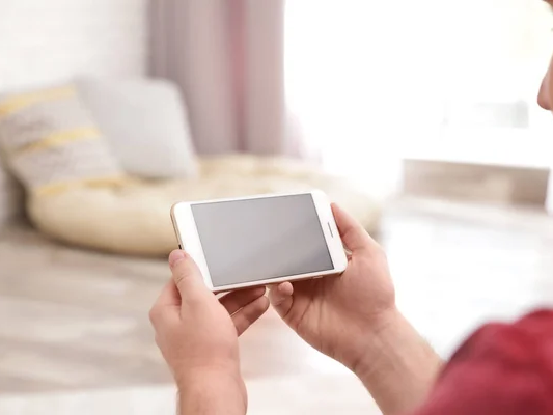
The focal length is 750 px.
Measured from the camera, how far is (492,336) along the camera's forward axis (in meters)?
0.45

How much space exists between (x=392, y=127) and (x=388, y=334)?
2.53m

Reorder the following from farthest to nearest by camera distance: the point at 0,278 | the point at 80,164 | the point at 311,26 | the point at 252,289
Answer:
the point at 311,26 → the point at 80,164 → the point at 0,278 → the point at 252,289

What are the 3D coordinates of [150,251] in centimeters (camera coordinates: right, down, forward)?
(-40, 14, 242)

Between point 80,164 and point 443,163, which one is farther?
point 443,163

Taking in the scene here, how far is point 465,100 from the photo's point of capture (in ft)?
11.5

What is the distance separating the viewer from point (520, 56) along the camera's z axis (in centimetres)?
327

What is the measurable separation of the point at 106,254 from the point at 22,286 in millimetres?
340

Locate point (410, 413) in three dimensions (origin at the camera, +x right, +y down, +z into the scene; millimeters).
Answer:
(87, 134, 490)

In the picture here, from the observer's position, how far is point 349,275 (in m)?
1.05

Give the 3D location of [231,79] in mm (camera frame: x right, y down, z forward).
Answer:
(-207, -595, 3494)

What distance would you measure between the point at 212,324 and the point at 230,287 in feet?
0.61

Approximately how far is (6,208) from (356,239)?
6.53ft

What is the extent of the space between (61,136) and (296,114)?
1.19m

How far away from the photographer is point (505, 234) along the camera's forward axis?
2.91 m

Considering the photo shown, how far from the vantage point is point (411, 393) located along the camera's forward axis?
92 cm

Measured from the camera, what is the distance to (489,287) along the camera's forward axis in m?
2.37

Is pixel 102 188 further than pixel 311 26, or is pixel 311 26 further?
pixel 311 26

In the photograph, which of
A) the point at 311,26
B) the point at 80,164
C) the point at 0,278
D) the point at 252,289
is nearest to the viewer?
the point at 252,289

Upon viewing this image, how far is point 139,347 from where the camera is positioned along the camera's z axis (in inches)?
73.8

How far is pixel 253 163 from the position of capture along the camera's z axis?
3131 mm

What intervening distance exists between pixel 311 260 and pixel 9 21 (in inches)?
79.5
